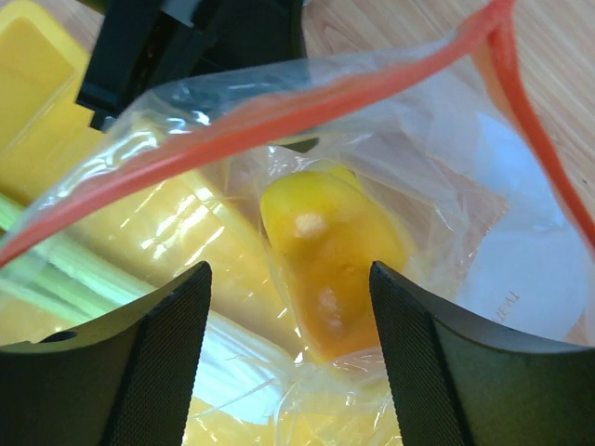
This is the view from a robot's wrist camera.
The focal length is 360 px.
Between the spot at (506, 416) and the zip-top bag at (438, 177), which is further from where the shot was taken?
zip-top bag at (438, 177)
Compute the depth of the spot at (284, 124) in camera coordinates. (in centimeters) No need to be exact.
15
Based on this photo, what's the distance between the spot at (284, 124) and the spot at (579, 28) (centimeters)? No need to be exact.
24
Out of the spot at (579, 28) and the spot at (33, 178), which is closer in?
spot at (579, 28)
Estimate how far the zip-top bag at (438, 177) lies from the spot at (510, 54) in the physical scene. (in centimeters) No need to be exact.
10
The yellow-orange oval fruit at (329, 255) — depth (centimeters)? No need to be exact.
16
